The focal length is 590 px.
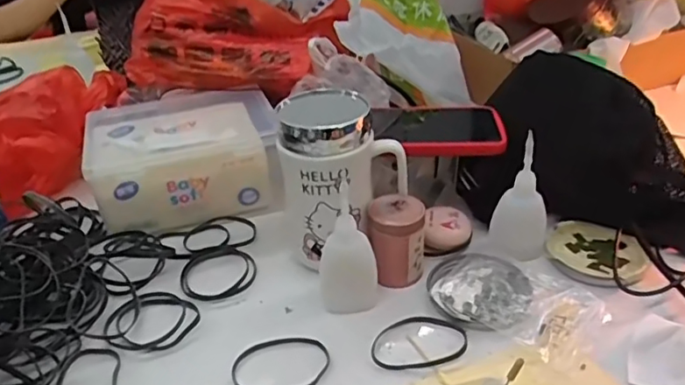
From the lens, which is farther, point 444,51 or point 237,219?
point 444,51

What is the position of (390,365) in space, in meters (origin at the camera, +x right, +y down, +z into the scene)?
(0.033, 0.121, 0.411)

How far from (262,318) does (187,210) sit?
0.149m

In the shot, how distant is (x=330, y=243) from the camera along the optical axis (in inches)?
17.35

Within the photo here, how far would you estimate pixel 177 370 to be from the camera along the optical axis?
416 mm

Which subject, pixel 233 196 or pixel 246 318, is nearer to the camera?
pixel 246 318

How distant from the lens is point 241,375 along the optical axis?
41.0cm

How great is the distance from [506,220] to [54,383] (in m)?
0.372

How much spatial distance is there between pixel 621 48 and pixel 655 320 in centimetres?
39.9

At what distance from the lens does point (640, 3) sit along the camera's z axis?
2.513 feet

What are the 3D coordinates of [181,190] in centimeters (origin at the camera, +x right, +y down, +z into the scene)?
(-14.8, -0.2, 54.0)

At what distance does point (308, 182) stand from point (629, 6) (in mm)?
593

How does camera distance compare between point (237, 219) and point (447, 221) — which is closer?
point (447, 221)

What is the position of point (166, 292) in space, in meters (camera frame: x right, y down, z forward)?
(-0.143, 0.081, 0.478)

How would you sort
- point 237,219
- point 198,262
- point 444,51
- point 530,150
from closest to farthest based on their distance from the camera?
point 530,150
point 198,262
point 237,219
point 444,51

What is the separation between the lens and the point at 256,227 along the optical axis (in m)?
0.562

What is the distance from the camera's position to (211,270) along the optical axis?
0.503 m

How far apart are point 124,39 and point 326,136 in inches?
15.76

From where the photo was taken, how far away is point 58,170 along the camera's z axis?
1.997 ft

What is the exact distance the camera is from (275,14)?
1.995ft

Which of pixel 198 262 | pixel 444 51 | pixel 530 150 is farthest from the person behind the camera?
pixel 444 51

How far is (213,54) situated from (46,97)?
0.175 meters

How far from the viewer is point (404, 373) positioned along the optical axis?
407 millimetres
